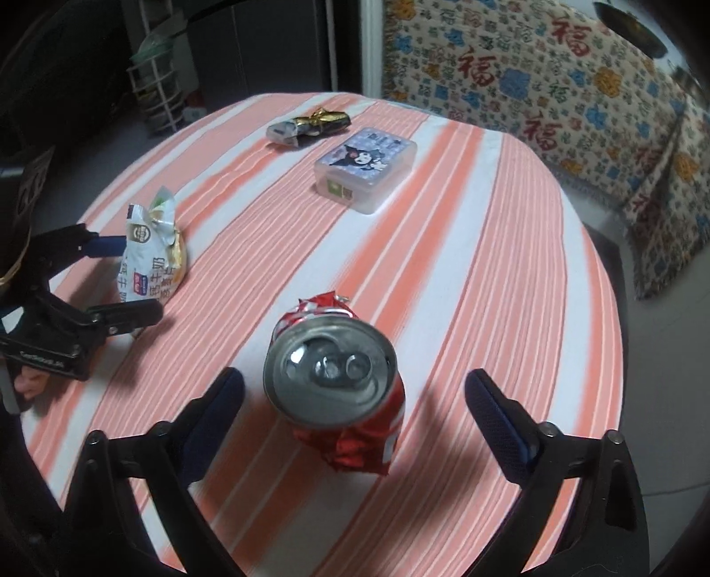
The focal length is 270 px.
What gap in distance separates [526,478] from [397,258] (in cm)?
14.5

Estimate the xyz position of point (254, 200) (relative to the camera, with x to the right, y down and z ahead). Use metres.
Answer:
(-0.082, -0.078, 0.211)

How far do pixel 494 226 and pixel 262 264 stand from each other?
175 mm

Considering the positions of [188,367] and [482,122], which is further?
[482,122]

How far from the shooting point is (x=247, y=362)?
0.461ft

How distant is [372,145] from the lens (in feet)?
0.648

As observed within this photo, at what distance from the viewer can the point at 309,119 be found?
23.9cm

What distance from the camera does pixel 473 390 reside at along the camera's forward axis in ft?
0.301

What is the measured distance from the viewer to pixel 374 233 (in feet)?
0.608

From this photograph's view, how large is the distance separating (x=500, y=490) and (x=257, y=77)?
125.9 centimetres

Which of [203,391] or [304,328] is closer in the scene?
[304,328]

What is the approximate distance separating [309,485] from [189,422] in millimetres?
74

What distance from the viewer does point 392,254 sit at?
0.176 metres

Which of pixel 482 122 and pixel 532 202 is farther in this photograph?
pixel 482 122

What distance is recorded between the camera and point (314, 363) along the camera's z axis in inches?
3.84

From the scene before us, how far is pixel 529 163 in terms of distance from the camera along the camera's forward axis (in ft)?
0.774

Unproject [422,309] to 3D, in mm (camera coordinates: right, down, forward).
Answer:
(41, 10, 154)

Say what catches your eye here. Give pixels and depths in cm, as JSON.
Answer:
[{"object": "crushed red can", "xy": [337, 386], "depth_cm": 9.3}]
